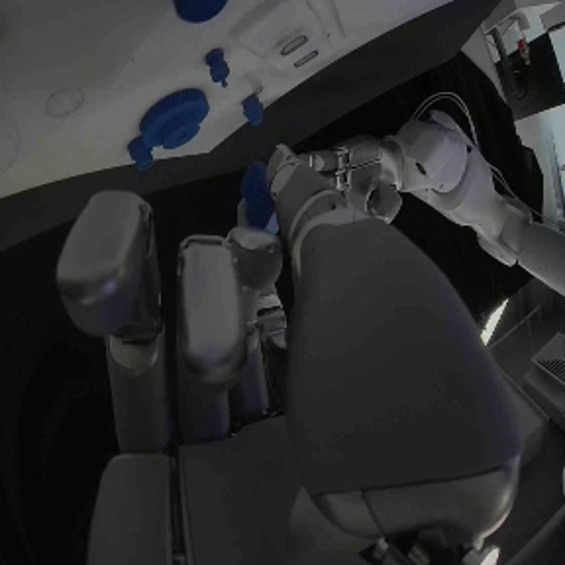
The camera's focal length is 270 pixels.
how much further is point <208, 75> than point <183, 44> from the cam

about 5.2 centimeters

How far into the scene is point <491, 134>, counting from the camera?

about 102.2 centimeters

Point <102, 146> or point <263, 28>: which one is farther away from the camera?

point <102, 146>

